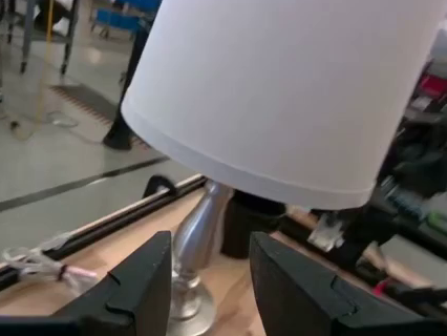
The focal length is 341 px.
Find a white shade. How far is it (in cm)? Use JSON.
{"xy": [283, 90], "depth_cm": 22.4}
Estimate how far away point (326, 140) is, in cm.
23.3
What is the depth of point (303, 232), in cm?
79.7
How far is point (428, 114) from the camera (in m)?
0.51
